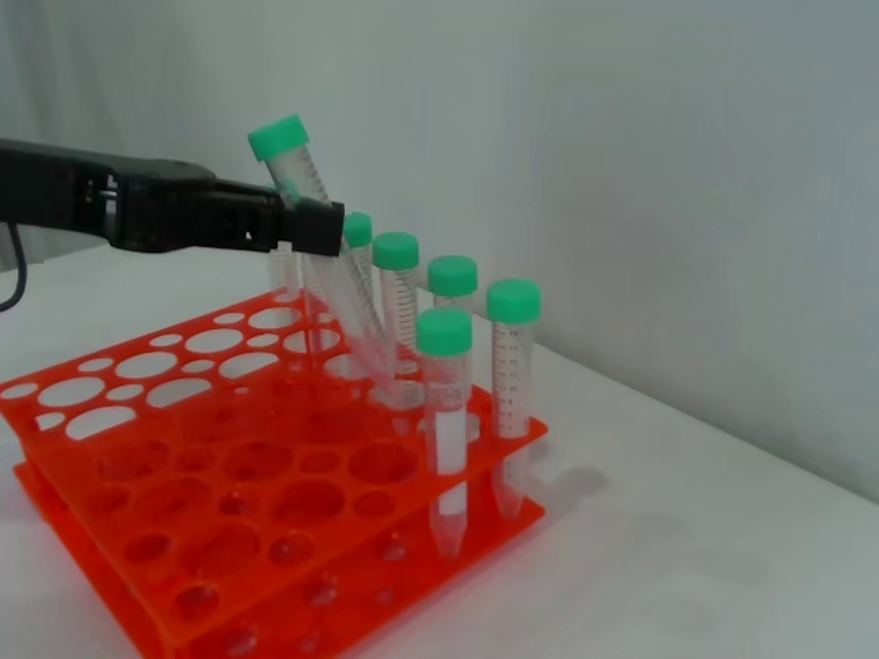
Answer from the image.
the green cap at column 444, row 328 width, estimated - 2.0 centimetres
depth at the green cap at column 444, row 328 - 29.1 centimetres
